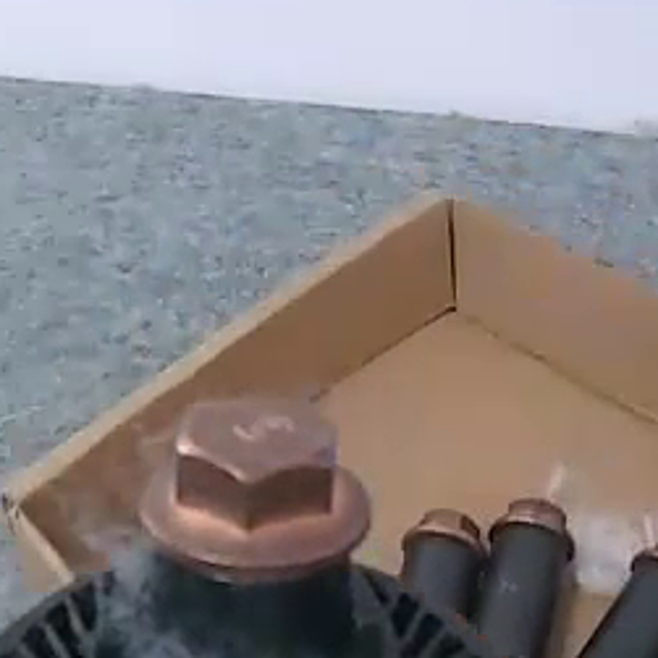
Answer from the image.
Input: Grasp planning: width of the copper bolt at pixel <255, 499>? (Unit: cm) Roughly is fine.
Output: Measured across, the copper bolt at pixel <255, 499> comes to 2 centimeters.
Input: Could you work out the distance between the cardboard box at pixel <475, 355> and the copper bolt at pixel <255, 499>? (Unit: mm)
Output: A straight line from the cardboard box at pixel <475, 355> to the copper bolt at pixel <255, 499> would be 239 millimeters long.
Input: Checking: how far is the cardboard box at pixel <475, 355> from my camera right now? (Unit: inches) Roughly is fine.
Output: The camera is separated from the cardboard box at pixel <475, 355> by 13 inches.
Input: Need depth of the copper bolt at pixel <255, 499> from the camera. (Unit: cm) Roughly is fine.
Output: The camera sees the copper bolt at pixel <255, 499> at a depth of 10 centimeters.
